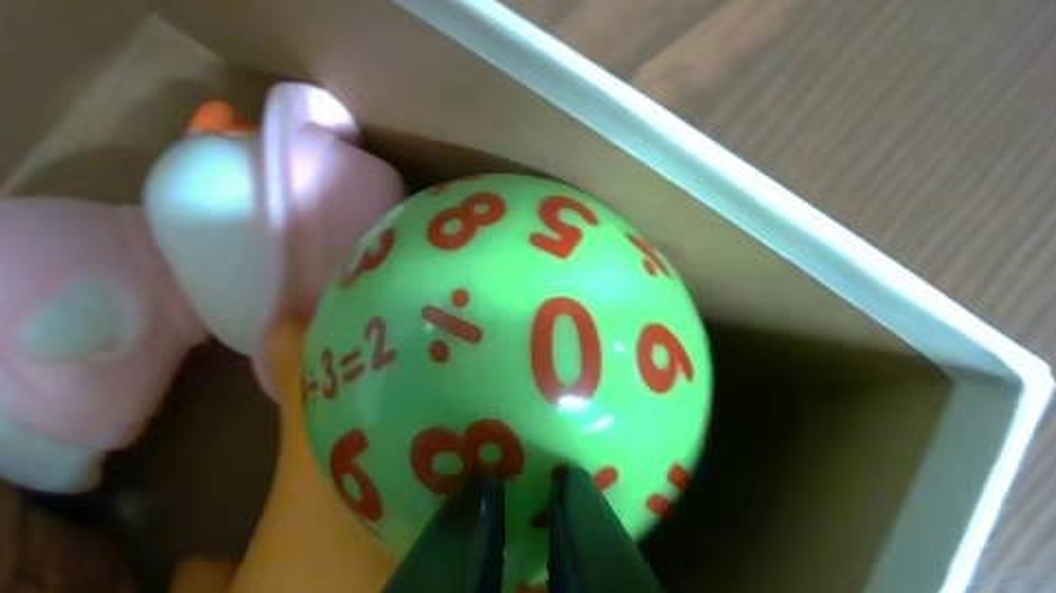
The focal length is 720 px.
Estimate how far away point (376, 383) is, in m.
0.092
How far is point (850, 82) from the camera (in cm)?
20.0
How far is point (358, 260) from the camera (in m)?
0.104
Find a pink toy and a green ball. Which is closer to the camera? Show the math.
Pink toy: at (49, 299), depth ~ 12.2 cm
Green ball: at (506, 350), depth ~ 8.8 cm
Compare the depths: 8.8 < 12.2
Closer to the camera: green ball
